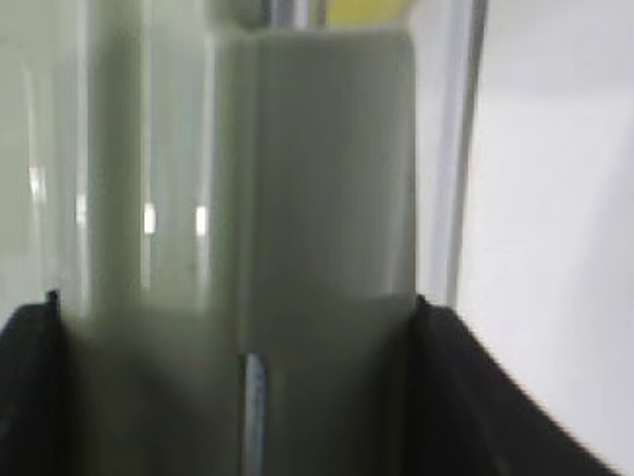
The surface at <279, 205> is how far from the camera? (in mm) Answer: About 91 mm from the camera.
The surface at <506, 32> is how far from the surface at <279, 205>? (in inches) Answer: My estimate is 8.6 in.
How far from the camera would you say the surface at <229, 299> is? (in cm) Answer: Maybe 9.2 cm.
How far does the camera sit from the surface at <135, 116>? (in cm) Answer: The depth is 9.4 cm.
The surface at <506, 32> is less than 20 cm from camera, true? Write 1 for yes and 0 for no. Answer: 0
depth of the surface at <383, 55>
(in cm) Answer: Around 9.5 cm.
